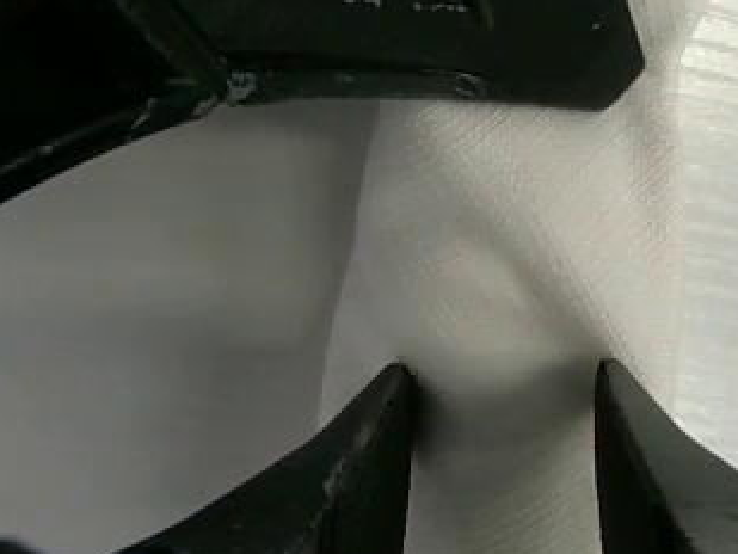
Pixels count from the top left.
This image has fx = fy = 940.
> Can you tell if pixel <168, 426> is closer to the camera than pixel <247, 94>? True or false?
false
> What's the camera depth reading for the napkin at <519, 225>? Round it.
0.15 m
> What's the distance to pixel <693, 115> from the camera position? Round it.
0.17 m
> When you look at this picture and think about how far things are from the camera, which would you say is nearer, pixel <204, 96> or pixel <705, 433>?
pixel <204, 96>
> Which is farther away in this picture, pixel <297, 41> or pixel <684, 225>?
pixel <684, 225>
